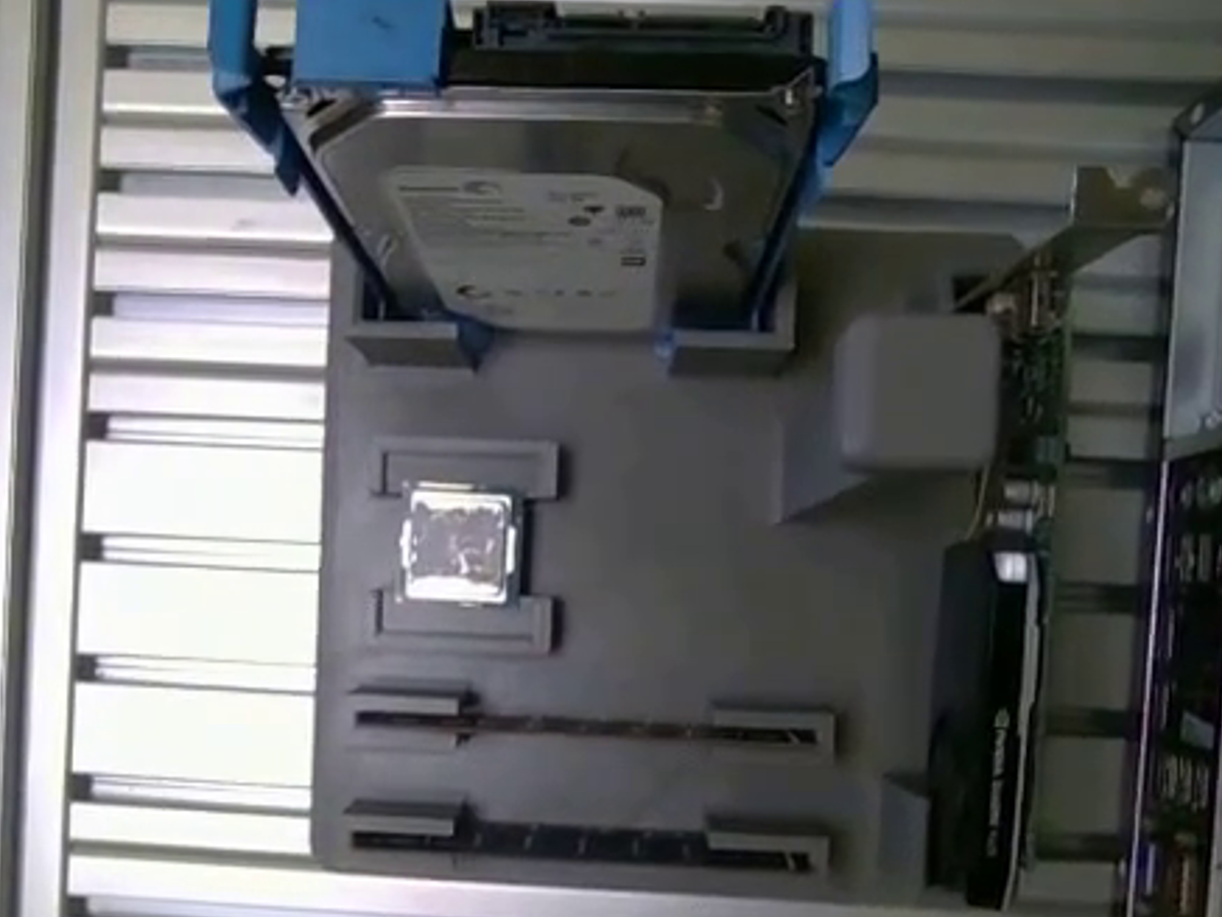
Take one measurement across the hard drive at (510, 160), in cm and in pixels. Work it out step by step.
True size: about 11.1 cm
Endpoints: (271, 154), (828, 169)
Apparent size = sqrt((828 - 271)^2 + (169 - 154)^2) = 557 px
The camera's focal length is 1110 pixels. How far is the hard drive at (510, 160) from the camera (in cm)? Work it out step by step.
Depth = focal length * true size / apparent size = 1110 * 11.1 / 557 = 22.1 cm
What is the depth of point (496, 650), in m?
0.341
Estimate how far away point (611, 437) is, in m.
0.342
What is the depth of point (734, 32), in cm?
19.3
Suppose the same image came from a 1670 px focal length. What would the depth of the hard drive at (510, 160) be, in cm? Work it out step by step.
Depth = focal length * true size / apparent size = 1670 * 11.1 / 557 = 33.3 cm
